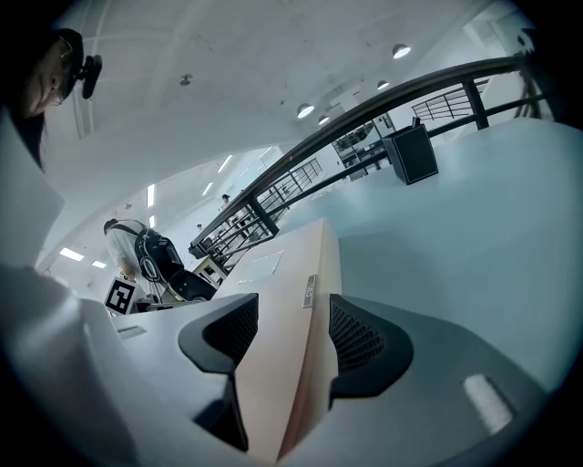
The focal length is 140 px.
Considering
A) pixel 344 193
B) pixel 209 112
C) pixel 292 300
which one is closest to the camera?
pixel 292 300

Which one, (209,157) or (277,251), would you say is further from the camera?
(209,157)

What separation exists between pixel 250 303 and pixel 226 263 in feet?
7.730

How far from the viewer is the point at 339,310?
2.97 inches

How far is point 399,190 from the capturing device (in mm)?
271

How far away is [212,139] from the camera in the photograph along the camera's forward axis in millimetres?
2387

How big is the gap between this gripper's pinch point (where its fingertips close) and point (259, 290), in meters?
0.089

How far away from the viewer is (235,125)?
2.796 metres

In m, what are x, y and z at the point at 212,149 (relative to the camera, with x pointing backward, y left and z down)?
(-2.449, 1.696, -1.701)

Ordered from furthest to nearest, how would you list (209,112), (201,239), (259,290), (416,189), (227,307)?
(209,112)
(201,239)
(416,189)
(259,290)
(227,307)

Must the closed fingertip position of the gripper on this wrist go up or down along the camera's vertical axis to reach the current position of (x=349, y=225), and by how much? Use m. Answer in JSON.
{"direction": "up", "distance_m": 0.060}

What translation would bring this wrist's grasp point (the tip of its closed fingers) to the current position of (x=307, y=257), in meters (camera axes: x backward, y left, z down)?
(-0.071, -0.027, -0.015)

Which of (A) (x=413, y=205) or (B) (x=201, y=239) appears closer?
(A) (x=413, y=205)

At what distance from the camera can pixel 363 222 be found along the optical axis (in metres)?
0.265

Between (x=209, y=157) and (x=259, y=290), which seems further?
(x=209, y=157)

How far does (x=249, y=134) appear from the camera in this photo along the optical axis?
3.247 m

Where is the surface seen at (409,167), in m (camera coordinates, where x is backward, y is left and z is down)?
(-0.234, -0.259, -0.136)

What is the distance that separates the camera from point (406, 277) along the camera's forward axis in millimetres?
125

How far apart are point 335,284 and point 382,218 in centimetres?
16.8

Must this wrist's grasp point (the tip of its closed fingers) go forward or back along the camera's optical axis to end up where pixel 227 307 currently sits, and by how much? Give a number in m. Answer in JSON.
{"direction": "back", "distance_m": 0.039}

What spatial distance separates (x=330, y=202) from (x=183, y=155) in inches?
112.20

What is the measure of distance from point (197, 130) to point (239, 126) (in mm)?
1221

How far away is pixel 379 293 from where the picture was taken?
0.133 meters

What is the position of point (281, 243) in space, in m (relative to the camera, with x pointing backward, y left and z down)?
(-0.271, 0.022, 0.028)

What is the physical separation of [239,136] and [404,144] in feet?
12.669

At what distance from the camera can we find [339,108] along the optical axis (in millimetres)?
4347

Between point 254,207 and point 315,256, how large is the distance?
0.855 meters
